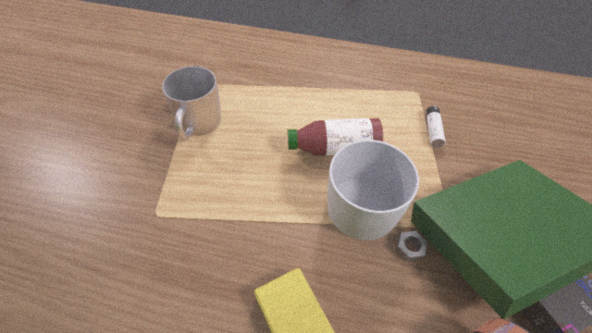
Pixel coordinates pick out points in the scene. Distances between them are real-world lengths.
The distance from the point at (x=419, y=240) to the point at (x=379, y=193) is 8cm.
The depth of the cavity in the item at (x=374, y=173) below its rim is 8cm.
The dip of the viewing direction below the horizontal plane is 54°.
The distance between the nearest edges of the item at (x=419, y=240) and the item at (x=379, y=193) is 1cm.
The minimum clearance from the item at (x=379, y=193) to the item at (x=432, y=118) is 11cm.
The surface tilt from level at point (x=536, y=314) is 90°.
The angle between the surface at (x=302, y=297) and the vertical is 90°.
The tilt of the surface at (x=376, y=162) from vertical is 3°.
